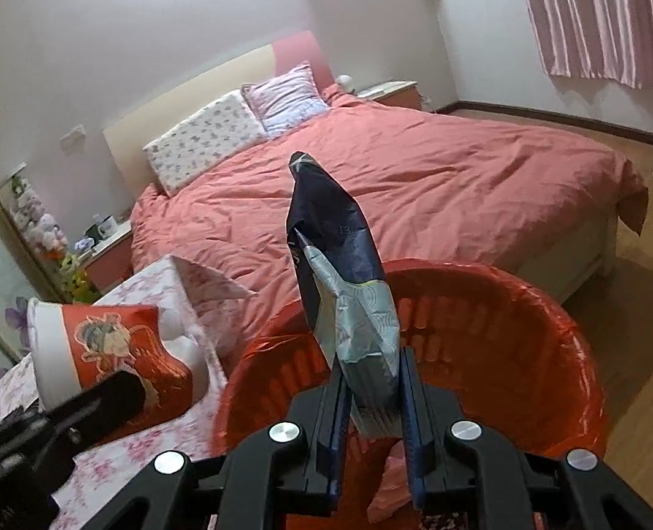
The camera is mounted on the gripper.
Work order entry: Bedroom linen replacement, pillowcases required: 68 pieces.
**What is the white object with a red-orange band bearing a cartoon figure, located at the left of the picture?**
A paper cup

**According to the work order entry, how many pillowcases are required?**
68 pieces

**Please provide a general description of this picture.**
A black gripper holds a crumpled wrapper above a bin with a red liner in a bedroom, with a paper cup nearby and a bed with pink bedding behind.

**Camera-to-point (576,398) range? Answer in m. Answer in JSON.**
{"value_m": 0.173}

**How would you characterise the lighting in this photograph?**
The room is lit by soft, fairly even indoor light.

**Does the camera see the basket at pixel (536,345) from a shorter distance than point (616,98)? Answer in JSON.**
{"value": true}

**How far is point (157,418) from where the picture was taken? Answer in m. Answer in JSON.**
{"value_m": 0.133}

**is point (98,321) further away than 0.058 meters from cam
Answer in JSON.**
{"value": true}

